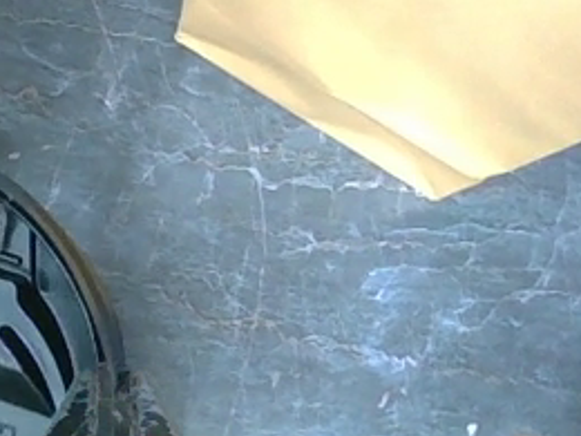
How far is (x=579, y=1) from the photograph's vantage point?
20.3 cm

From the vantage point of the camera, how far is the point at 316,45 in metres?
0.284

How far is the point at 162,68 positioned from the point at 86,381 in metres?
0.230

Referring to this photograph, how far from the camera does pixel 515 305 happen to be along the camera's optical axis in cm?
36.3

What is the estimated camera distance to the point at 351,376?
348 millimetres

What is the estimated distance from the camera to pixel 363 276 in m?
0.353

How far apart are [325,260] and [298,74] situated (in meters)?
0.072

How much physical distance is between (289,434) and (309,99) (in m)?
0.116

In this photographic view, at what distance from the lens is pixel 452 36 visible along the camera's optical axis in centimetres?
23.9

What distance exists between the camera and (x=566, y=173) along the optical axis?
1.226 ft

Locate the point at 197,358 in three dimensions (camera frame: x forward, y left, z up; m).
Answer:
(0.338, 0.033, -0.050)

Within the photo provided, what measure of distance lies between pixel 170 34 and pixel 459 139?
117mm

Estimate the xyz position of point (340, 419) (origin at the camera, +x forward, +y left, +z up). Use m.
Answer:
(0.345, -0.016, -0.071)

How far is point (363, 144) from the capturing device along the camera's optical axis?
35.0 centimetres

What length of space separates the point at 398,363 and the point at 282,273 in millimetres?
52

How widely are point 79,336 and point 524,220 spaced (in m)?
0.241

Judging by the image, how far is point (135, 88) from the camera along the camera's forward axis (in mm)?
346

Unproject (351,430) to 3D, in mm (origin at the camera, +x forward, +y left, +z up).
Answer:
(345, -20, -75)
